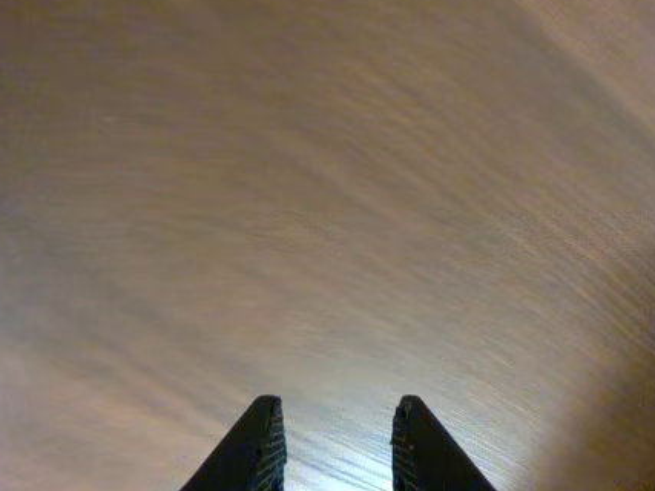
Between the point at column 155, row 261 and the point at column 589, row 164, the lens is nearest to the point at column 155, row 261.
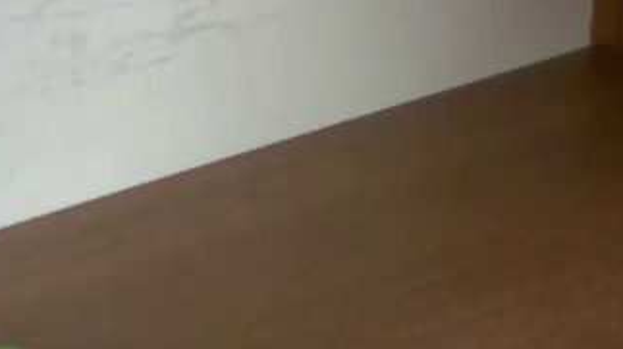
Between the point at column 159, row 12 and the point at column 527, row 62, the lens is nearest to the point at column 159, row 12.
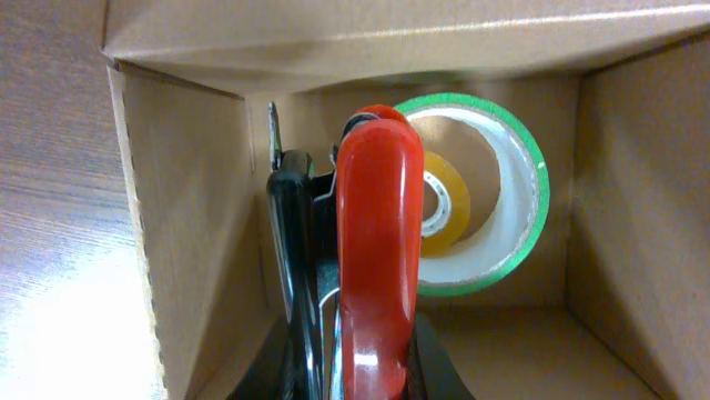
Between the point at column 580, row 82 and the point at column 615, row 362, the lens is nearest to the point at column 615, row 362.
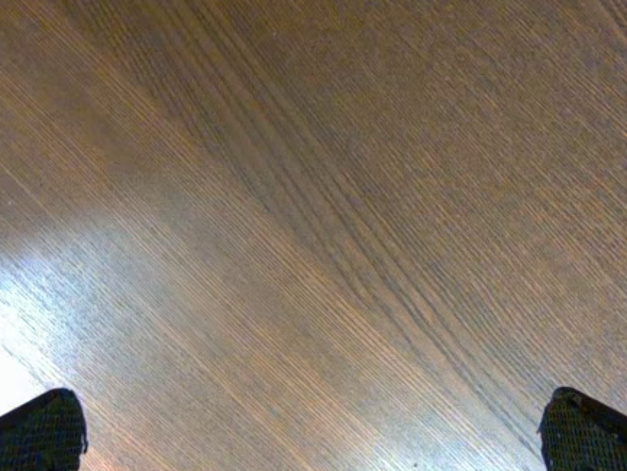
Between the point at column 7, row 328 and the point at column 536, row 113, the lens is nearest to the point at column 536, row 113.
